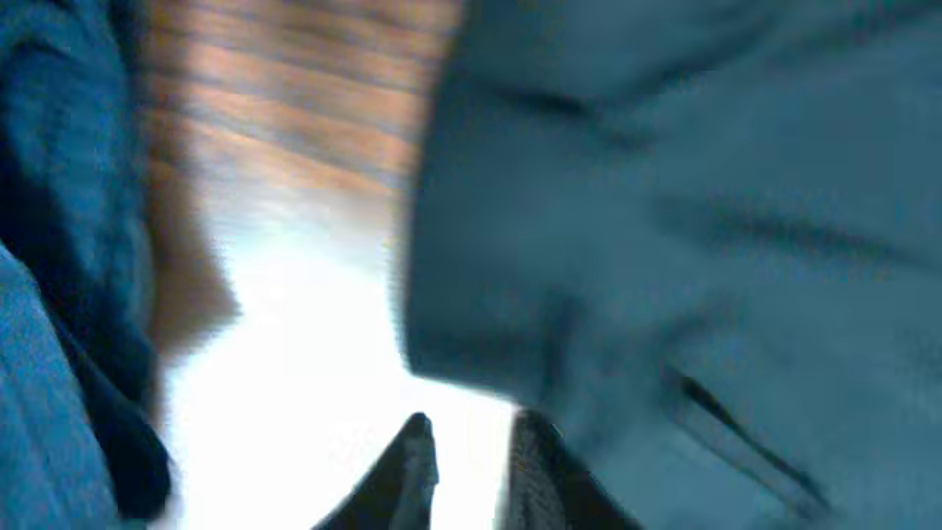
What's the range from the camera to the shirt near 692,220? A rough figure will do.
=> 217 mm
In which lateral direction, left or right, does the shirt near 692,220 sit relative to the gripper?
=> Right
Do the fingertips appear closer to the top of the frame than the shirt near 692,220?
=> No
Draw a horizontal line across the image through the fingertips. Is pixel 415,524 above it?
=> No
